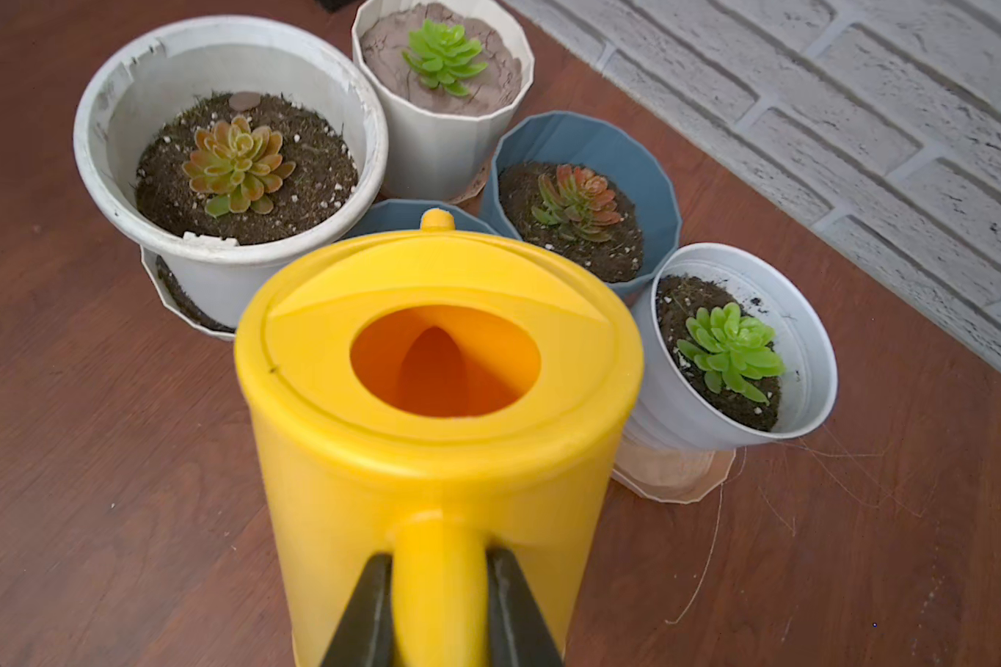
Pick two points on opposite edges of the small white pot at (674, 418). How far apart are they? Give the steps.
Physical size: about 13.6 cm
Edge pixels: (728, 448), (740, 249)
Apparent size = sqrt((740 - 728)^2 + (448 - 249)^2) = 199 px
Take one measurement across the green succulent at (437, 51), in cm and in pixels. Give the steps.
Physical size: about 5.6 cm
Edge pixels: (409, 33), (474, 75)
Apparent size = sqrt((474 - 409)^2 + (75 - 33)^2) = 77 px
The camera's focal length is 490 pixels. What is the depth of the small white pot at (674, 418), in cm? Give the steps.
Distance from the camera = focal length * physical size / apparent size = 490 * 13.6 / 199 = 33.5 cm
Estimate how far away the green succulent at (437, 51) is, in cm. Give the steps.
Distance from the camera = focal length * physical size / apparent size = 490 * 5.6 / 77 = 35.6 cm
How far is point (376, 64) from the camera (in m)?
0.375
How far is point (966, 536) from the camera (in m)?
0.435
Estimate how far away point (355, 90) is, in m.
0.313
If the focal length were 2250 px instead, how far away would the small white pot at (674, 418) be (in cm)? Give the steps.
Distance from the camera = focal length * physical size / apparent size = 2250 * 13.6 / 199 = 153.8 cm
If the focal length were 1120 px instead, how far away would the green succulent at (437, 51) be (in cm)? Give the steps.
Distance from the camera = focal length * physical size / apparent size = 1120 * 5.6 / 77 = 81.5 cm
